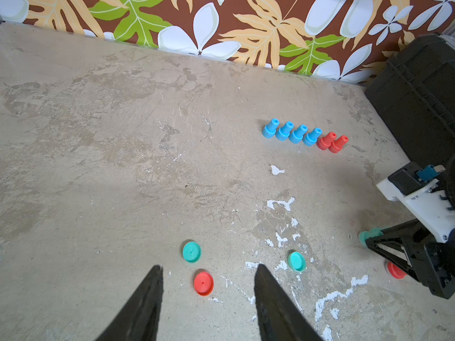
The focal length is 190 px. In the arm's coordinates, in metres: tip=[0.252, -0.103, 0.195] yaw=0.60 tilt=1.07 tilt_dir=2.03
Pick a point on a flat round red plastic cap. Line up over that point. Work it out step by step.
Flat round red plastic cap: pixel (203, 283)
Spot straight below the gripper: (175, 292)
Gap right in the image ≈ 0.035 m
Gap up in the image ≈ 0.010 m
Image right, in the arm's axes = (cos(yaw), sin(yaw)) = (cos(0.60), sin(0.60)) = (0.825, 0.565)
Image up, in the arm's axes = (-sin(yaw), cos(yaw)) = (-0.565, 0.825)
Move = gap right × image right + gap up × image up = 0.035 × (0.825, 0.565) + 0.010 × (-0.565, 0.825) = (0.023, 0.028) m
Target = tip + move = (0.252, -0.103) + (0.023, 0.028) = (0.275, -0.075) m
Distance to move = √(0.023² + 0.028²) = 0.036 m
Lined up before moving (within 0.02 m)? 0.036 ≥ 0.02, so no
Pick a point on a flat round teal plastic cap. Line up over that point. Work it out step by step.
Flat round teal plastic cap: pixel (191, 251)
Spot straight below the gripper: (175, 292)
Gap right in the image ≈ 0.017 m
Gap up in the image ≈ 0.046 m
Image right, in the arm's axes = (cos(yaw), sin(yaw)) = (cos(0.60), sin(0.60)) = (0.825, 0.565)
Image up, in the arm's axes = (-sin(yaw), cos(yaw)) = (-0.565, 0.825)
Move = gap right × image right + gap up × image up = 0.017 × (0.825, 0.565) + 0.046 × (-0.565, 0.825) = (-0.012, 0.048) m
Target = tip + move = (0.252, -0.103) + (-0.012, 0.048) = (0.240, -0.055) m
Distance to move = √((-0.012)² + 0.048²) = 0.049 m
Lined up before moving (within 0.02 m)? 0.049 ≥ 0.02, so no
